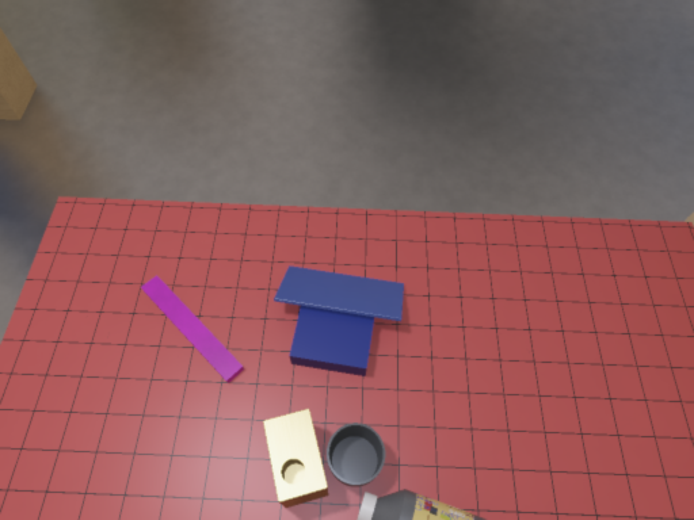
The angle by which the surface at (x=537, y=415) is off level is 0 deg.
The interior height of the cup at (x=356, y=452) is 5cm.
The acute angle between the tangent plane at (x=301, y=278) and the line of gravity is 60 deg.
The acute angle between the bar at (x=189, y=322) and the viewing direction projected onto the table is 47 deg.
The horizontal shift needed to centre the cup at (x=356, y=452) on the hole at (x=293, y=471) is 7cm.
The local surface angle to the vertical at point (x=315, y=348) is 90 deg.
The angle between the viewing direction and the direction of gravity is 30 deg.
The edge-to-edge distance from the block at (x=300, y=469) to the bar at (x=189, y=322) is 8cm.
